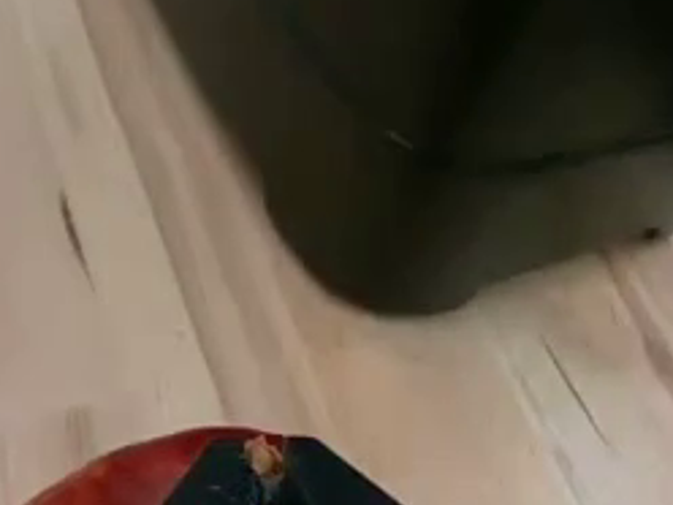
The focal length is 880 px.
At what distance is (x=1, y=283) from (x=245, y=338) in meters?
0.066

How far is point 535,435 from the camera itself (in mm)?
231

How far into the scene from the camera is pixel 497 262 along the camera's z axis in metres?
0.234

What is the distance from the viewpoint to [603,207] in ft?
0.774

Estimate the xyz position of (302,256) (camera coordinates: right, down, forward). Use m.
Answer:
(-0.010, 0.001, 0.243)

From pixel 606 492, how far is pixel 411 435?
1.95 inches

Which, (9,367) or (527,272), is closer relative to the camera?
(9,367)

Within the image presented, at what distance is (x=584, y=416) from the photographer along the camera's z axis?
0.778 ft

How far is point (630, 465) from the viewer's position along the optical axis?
23.2 cm

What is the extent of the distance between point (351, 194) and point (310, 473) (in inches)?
5.01

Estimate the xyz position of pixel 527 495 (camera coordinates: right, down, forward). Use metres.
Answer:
(0.046, 0.060, 0.221)

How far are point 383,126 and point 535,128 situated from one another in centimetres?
3.1

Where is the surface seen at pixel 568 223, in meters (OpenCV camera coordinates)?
(0.057, -0.007, 0.234)

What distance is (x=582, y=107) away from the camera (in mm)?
192

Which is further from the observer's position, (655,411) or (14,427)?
(655,411)

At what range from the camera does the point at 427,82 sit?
0.183 m

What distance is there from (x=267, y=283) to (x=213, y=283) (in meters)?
0.015

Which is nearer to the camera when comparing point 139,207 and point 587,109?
point 587,109

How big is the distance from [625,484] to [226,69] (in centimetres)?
15.2

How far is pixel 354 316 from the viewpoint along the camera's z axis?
23.9cm

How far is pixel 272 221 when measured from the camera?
9.81 inches
